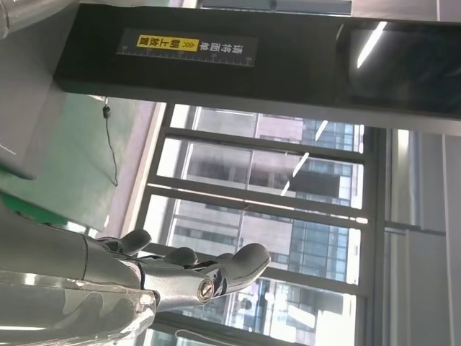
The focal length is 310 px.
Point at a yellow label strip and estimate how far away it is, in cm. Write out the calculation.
Pixel: (189, 46)
Opposite edges: (138, 40), (199, 45)
Apparent span = √((199 − 138)² + (45 − 40)²) = 61 px
True span ≈ 9.0 cm
Distance from the camera = focal length × true span / apparent span = 310 × 9.0 / 61 = 45.7 cm
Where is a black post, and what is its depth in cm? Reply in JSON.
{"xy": [285, 61], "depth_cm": 40.7}
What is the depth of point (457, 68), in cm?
37.7
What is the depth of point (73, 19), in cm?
47.5
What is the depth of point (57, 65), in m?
0.46
